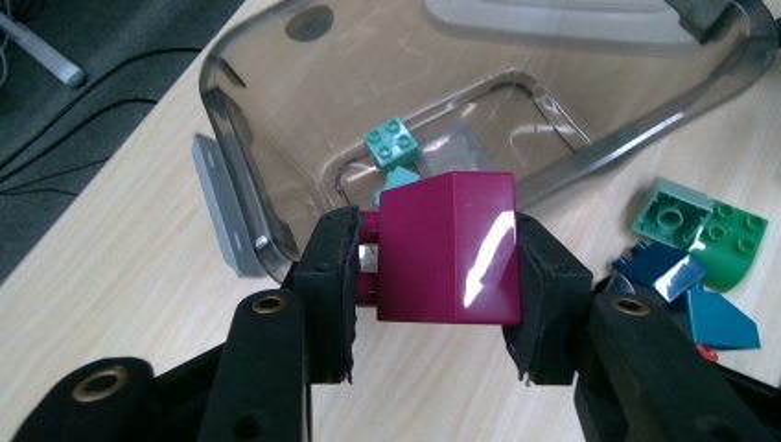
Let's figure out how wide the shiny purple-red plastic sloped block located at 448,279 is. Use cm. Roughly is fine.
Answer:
roughly 3 cm
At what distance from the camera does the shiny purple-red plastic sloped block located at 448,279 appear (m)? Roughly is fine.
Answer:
Looks like 0.09 m.
